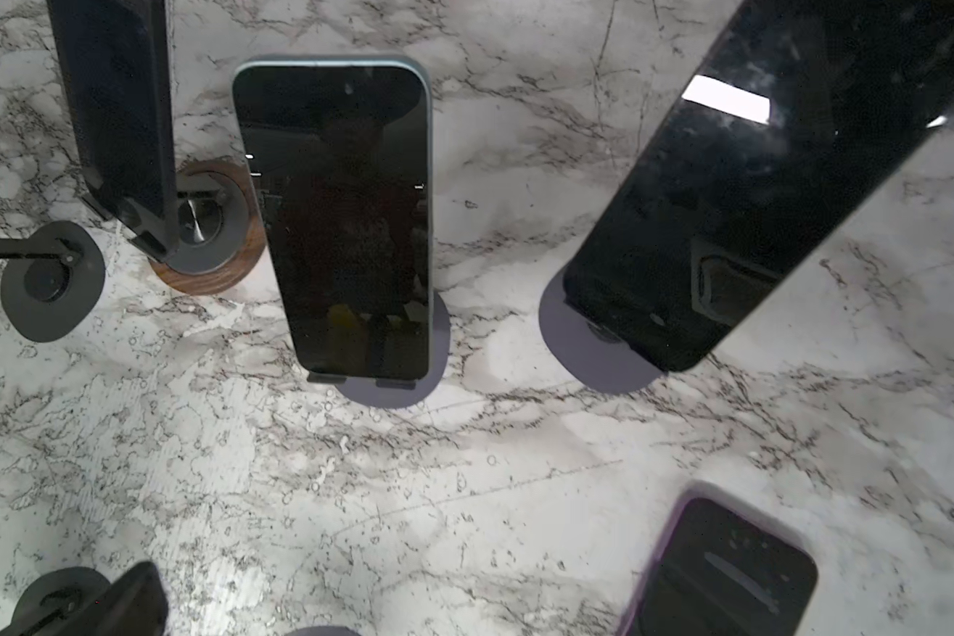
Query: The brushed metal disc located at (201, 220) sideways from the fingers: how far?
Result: Left 15 cm.
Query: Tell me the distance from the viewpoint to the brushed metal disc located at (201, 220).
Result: 34 cm.
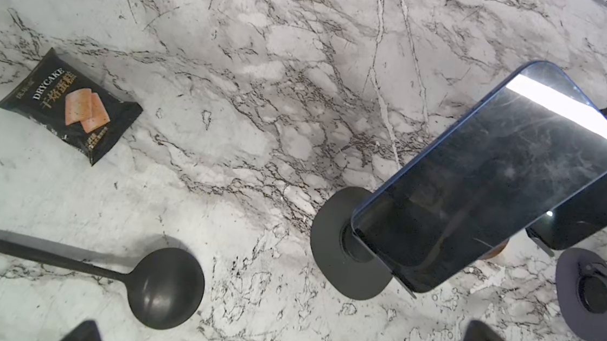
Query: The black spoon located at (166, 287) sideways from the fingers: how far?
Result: Left 7 cm.
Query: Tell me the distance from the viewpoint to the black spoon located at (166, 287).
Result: 24 cm.
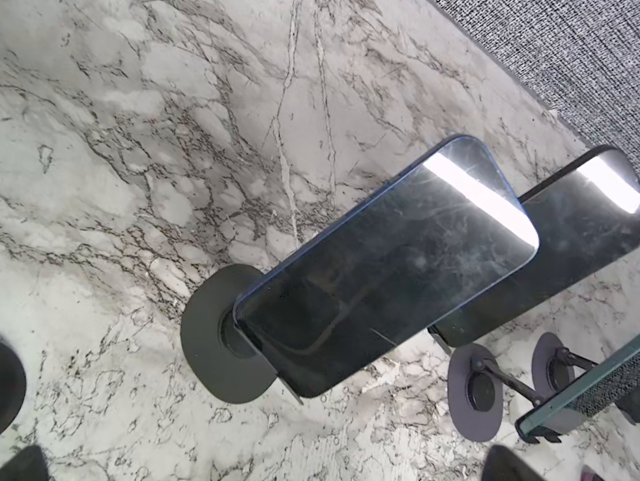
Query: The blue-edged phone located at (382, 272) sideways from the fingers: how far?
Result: Right 6 cm.
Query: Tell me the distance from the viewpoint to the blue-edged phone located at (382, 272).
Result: 21 cm.
